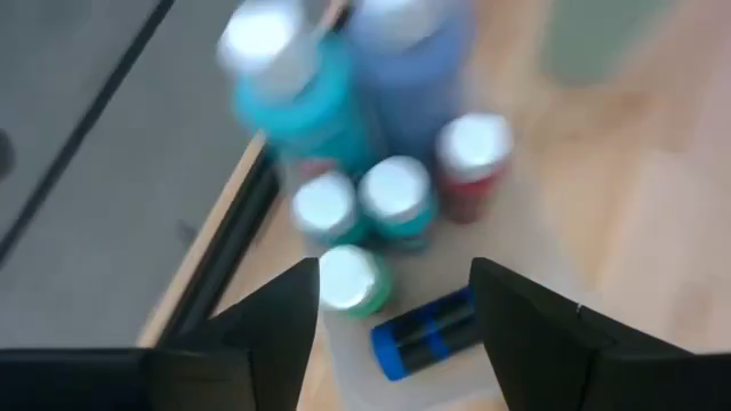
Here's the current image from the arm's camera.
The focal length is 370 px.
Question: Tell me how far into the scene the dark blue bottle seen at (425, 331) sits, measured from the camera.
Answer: The dark blue bottle seen at (425, 331) sits about 0.210 meters away.

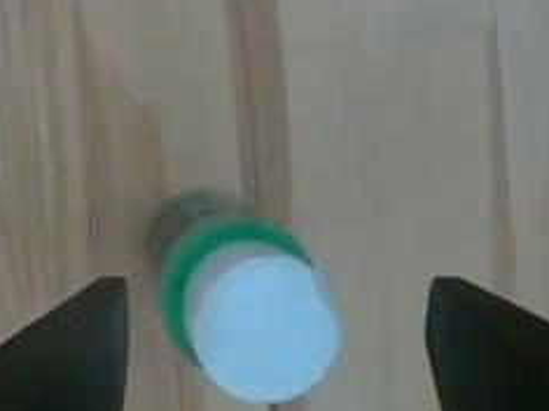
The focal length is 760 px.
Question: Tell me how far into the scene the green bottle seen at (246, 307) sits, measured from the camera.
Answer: The green bottle seen at (246, 307) sits about 0.136 meters away.

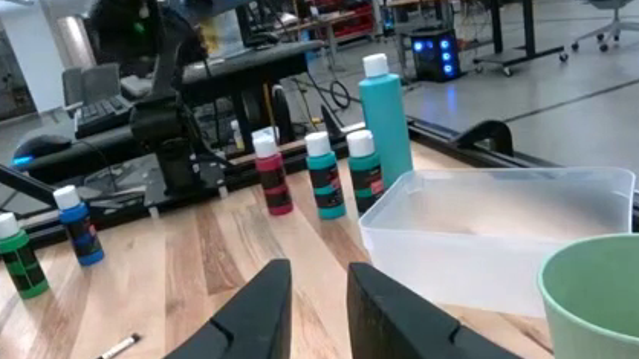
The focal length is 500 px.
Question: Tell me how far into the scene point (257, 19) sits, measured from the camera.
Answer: Point (257, 19) sits about 1.486 meters away.

